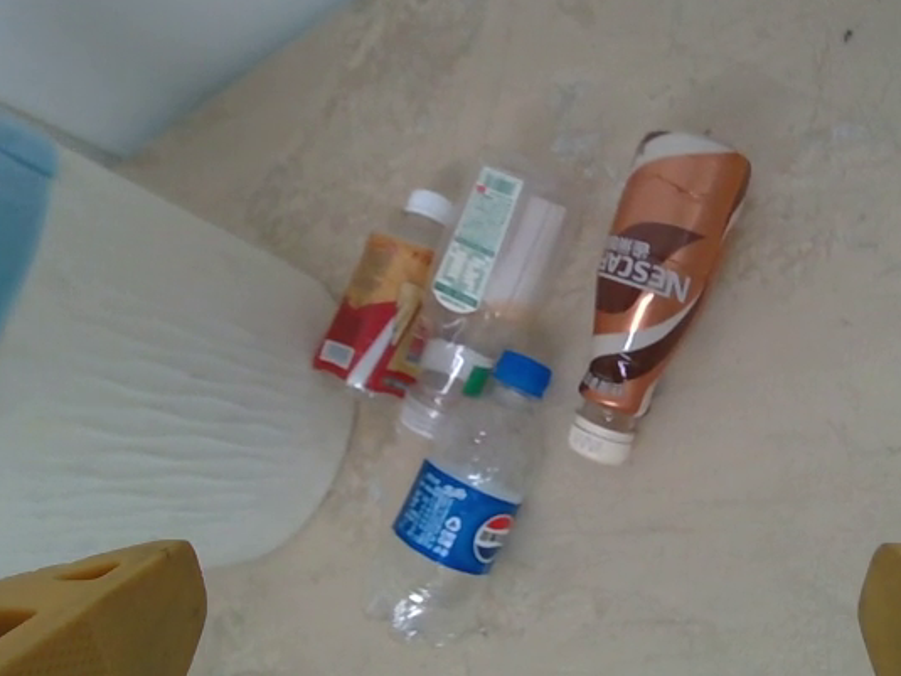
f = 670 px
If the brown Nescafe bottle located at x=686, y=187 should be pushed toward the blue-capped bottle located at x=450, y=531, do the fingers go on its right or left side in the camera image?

Right.

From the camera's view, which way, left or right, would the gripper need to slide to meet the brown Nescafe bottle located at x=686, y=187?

Right.

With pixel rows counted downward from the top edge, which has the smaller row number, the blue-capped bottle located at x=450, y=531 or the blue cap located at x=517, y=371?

The blue cap.

